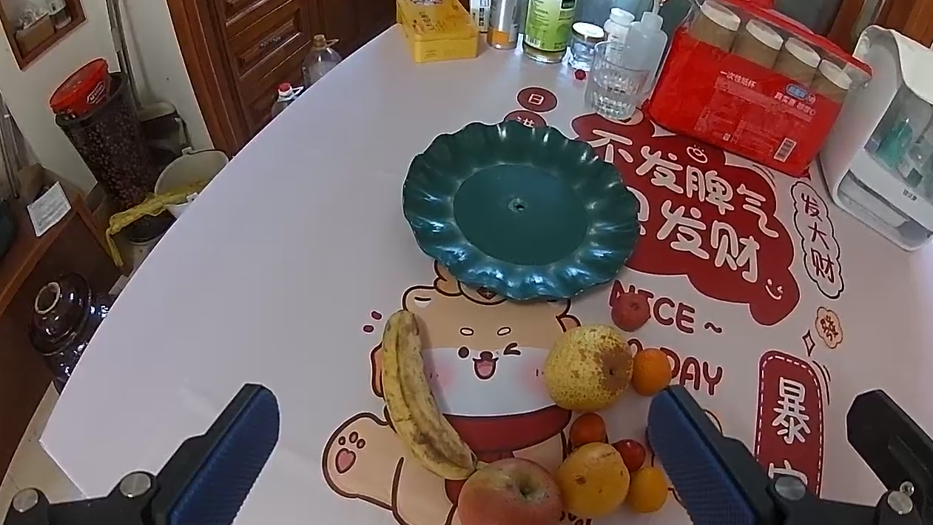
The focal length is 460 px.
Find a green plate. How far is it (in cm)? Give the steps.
Pixel: (513, 206)
Edge pixels: (406, 175), (634, 244)
Size in pixels = √((634 − 406)² + (244 − 175)²) = 238 px
True size ≈ 24.1 cm
Distance from the camera = focal length × true size / size in pixels = 460 × 24.1 / 238 = 46.6 cm
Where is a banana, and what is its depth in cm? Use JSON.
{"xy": [434, 443], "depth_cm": 29.9}
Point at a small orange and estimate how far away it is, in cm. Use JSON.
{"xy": [652, 369], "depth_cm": 33.9}
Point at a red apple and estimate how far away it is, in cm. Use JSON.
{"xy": [508, 506], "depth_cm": 25.3}
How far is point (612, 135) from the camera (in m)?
0.568
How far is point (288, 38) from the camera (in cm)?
143.6
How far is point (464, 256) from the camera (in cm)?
41.3
